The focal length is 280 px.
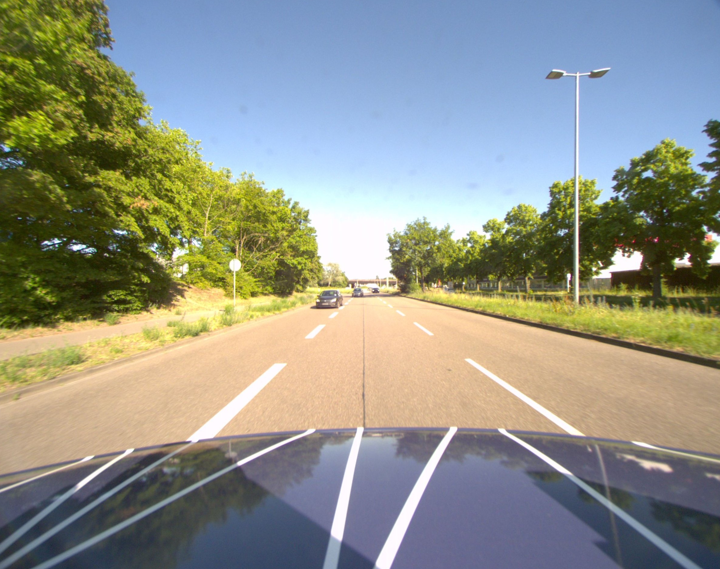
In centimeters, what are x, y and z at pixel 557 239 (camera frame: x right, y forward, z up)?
(2489, 3472, 564)

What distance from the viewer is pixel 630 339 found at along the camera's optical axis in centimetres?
684

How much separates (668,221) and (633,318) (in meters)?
25.2

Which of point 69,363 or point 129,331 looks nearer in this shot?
point 69,363

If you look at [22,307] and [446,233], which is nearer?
[22,307]

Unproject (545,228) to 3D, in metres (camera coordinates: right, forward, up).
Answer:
(24.51, 36.55, 7.38)

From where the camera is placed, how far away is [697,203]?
23980 mm

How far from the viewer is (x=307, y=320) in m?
14.1

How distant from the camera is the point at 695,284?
1174 inches

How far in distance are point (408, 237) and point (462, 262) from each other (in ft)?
133

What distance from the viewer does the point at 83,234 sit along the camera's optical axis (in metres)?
8.67

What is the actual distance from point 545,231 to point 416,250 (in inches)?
703

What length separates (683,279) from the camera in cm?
3092

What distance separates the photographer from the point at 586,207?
114 ft

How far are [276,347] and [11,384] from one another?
4.82 metres

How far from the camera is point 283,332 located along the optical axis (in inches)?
416

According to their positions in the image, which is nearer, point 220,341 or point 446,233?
point 220,341

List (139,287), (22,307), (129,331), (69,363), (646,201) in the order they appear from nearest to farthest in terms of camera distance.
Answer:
(69,363), (22,307), (129,331), (139,287), (646,201)

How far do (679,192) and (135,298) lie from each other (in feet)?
129

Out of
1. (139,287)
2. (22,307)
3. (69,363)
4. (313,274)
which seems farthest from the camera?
(313,274)

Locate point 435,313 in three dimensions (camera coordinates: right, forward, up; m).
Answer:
(4.64, 16.80, -1.78)

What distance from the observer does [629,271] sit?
1458 inches

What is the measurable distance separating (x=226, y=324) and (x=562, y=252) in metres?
44.5
